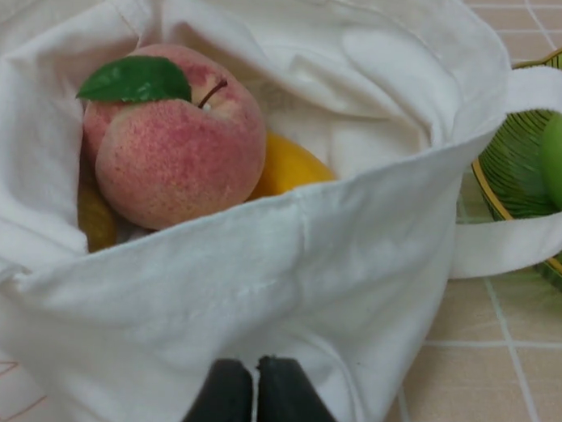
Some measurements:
The bag located at (204,304) is at a depth of 19.6 centimeters.
The distance from the camera to point (26,249) is 21.3 centimeters.
The z-distance from the camera to point (314,174) is 31.6 centimeters.
Along the camera's viewing axis, point (73,89) is 29.8 centimeters out.
Point (13,93) lies at a distance from the bag located at (204,304) of about 12.5 centimeters.
